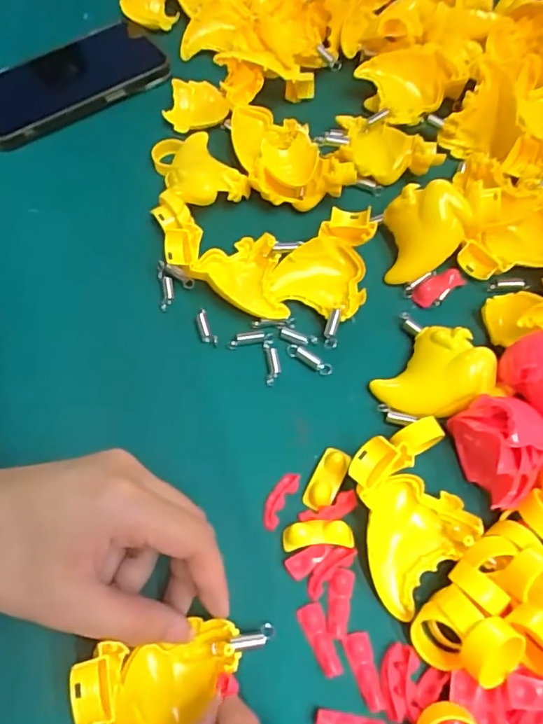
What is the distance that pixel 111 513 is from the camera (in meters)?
0.202

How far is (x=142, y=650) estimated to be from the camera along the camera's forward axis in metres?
0.223

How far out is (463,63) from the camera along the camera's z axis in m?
0.352

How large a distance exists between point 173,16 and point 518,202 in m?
0.318

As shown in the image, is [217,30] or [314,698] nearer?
[314,698]

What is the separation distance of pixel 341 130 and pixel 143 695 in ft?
1.157

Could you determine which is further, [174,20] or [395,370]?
[174,20]

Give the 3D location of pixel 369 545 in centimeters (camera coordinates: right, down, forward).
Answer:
(4.4, 8.3, 24.2)

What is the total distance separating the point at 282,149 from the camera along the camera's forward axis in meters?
0.357

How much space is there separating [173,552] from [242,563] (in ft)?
0.190

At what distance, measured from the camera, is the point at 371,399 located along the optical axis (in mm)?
289

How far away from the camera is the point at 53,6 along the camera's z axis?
17.81 inches

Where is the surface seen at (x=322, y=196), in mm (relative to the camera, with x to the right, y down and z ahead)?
(33, -106, 343)

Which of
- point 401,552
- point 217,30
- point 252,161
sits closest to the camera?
point 401,552

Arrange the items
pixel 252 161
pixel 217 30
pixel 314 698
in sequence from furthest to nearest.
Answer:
pixel 217 30 → pixel 252 161 → pixel 314 698

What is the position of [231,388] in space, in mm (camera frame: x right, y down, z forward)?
(-23, 15, 306)

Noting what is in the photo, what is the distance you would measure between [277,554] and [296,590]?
1.8 centimetres

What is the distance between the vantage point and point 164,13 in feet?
1.449

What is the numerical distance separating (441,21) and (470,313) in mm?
211

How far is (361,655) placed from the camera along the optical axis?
0.766ft

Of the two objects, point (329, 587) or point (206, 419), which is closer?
point (329, 587)

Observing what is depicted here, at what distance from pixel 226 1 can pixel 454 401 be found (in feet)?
1.174

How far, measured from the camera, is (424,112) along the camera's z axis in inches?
14.47
